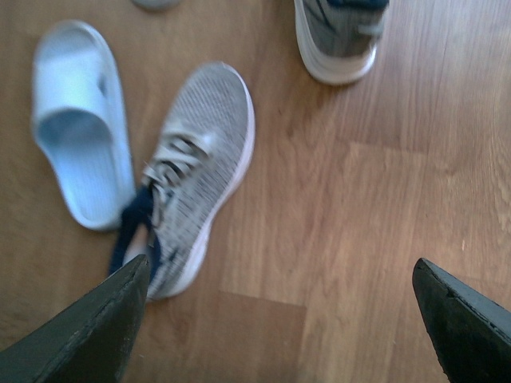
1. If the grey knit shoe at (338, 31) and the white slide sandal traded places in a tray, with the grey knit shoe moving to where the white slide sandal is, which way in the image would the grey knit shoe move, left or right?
left
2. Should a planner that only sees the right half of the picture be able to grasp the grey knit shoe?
yes
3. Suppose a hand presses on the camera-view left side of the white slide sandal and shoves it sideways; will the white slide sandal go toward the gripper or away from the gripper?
toward the gripper
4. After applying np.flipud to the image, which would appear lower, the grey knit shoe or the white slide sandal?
the grey knit shoe
